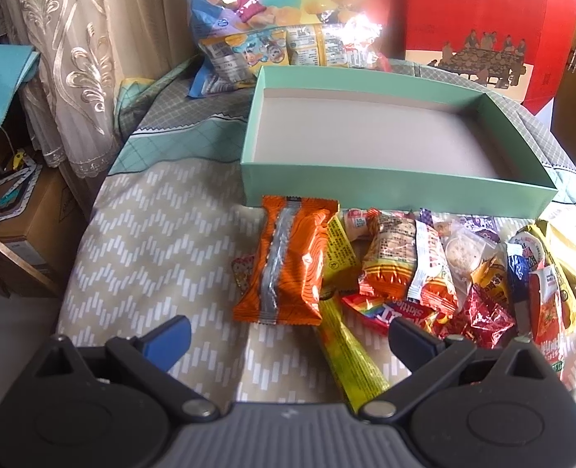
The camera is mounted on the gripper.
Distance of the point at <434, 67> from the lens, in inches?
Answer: 20.8 inches or so.
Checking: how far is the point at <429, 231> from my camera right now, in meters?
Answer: It's 0.236 meters away.
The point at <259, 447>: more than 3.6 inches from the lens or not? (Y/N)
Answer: N
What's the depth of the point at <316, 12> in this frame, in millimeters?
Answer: I'd estimate 405 millimeters.
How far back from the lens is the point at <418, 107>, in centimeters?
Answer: Roughly 44.3 centimeters from the viewpoint.
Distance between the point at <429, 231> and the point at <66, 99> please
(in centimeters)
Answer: I'd say 61.2 centimeters.
